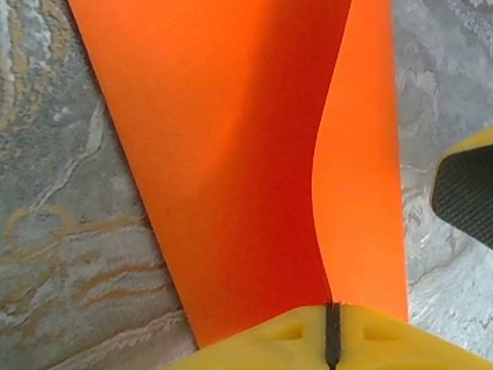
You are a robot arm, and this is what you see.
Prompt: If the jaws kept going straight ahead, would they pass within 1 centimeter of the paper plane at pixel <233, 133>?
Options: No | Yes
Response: No

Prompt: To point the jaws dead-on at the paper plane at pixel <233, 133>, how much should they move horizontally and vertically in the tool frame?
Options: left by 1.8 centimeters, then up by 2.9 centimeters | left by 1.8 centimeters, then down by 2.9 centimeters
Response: left by 1.8 centimeters, then up by 2.9 centimeters

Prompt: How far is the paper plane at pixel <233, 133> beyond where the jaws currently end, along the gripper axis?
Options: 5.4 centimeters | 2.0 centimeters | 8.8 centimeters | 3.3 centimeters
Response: 2.0 centimeters

